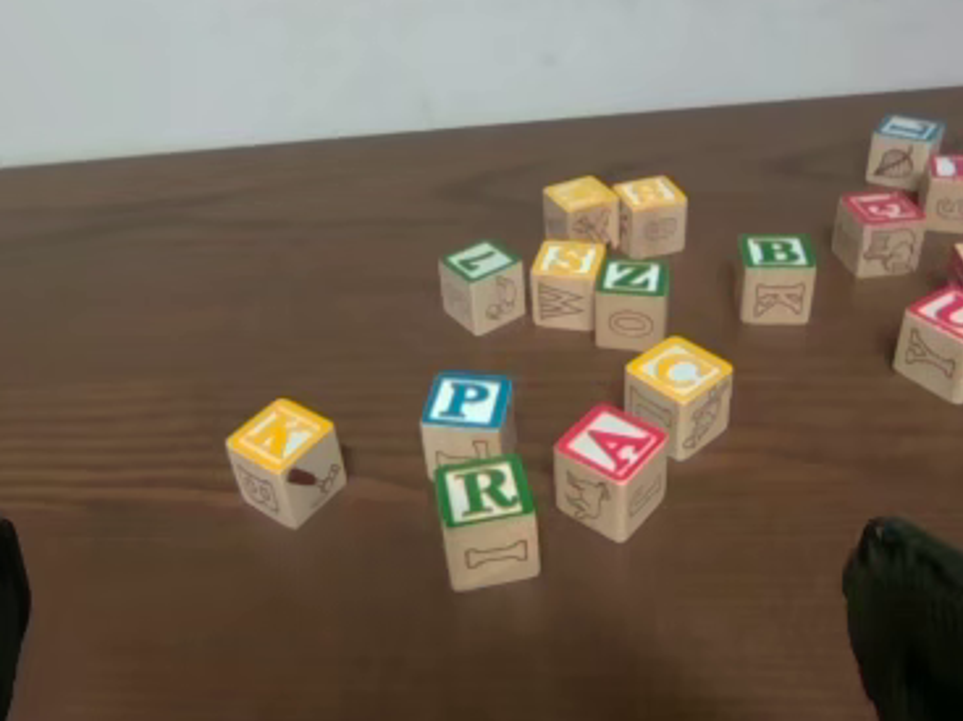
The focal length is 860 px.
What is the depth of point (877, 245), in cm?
39.5
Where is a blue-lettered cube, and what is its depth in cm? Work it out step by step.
Pixel: (471, 397)
Endpoints: (420, 424), (512, 419)
Size in pixels = √((512 − 420)² + (424 − 419)²) = 92 px
True size ≈ 3.3 cm
Depth = focal length × true size ÷ size in pixels = 860 × 3.3 ÷ 92 = 30.8 cm
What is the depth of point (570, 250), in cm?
39.9
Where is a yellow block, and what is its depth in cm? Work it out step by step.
Pixel: (284, 431)
Endpoints: (250, 459), (308, 411)
Size in pixels = √((308 − 250)² + (459 − 411)²) = 75 px
True size ≈ 2.8 cm
Depth = focal length × true size ÷ size in pixels = 860 × 2.8 ÷ 75 = 32.1 cm
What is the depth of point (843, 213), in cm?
41.1
